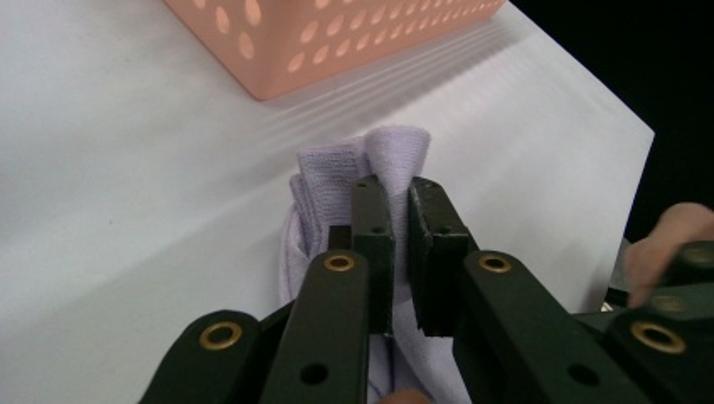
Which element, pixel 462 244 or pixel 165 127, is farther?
pixel 165 127

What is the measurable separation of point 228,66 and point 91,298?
105mm

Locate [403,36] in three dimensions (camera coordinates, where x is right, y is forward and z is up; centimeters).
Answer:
(2.7, 21.1, 9.6)

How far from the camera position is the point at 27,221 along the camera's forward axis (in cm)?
10.3

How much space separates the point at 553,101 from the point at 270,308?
0.901 feet

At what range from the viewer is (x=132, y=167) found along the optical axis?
0.123 m

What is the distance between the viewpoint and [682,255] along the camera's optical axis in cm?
10.9

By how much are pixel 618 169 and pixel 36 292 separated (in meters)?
0.341

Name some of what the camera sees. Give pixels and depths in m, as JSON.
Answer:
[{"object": "cloth", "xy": [337, 169], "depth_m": 0.113}]

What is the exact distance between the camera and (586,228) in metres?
0.221

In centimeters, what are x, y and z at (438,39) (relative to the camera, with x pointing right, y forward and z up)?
(5.8, 25.8, 11.5)

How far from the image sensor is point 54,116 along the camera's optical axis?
0.120 meters

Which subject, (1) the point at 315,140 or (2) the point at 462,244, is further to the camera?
(1) the point at 315,140

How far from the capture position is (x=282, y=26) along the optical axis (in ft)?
0.421

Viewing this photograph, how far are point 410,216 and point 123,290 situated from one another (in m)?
0.085

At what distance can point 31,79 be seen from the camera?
0.404 ft

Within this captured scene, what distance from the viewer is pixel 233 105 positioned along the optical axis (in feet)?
0.506

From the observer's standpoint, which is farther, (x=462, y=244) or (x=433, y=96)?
(x=433, y=96)
